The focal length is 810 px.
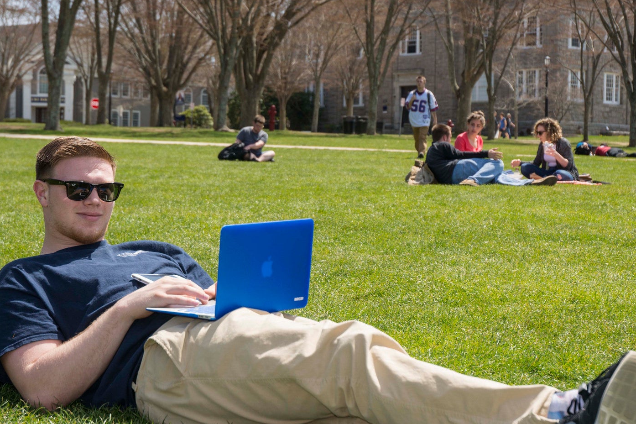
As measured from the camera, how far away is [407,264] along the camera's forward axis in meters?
6.09

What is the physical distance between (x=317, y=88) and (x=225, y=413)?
4675 cm

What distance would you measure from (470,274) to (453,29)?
29034 mm

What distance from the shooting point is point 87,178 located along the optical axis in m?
3.34

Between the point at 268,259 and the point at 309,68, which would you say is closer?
the point at 268,259

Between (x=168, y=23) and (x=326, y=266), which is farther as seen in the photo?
(x=168, y=23)

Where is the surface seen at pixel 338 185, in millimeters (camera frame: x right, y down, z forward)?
(299, -384, 11570)

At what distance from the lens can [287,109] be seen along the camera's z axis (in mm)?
58109

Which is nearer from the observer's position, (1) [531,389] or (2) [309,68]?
(1) [531,389]

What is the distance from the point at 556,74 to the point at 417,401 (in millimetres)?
47776

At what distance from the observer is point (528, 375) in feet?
12.0

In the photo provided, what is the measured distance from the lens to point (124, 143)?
73.0ft

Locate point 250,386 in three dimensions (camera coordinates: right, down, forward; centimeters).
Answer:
(-23, 59, 274)

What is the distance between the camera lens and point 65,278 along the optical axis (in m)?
3.15

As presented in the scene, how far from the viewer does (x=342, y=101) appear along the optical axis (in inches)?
2342

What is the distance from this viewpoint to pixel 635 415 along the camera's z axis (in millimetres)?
2268

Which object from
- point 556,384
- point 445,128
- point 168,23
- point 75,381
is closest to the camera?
point 75,381

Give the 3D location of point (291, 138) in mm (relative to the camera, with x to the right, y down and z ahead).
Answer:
(-922, -2540, 28258)

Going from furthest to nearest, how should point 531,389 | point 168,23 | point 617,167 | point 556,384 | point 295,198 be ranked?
1. point 168,23
2. point 617,167
3. point 295,198
4. point 556,384
5. point 531,389

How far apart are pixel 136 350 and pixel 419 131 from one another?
657 inches

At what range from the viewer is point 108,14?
37.3 metres

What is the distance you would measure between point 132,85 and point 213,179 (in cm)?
6223

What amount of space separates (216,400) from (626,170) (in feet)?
49.6
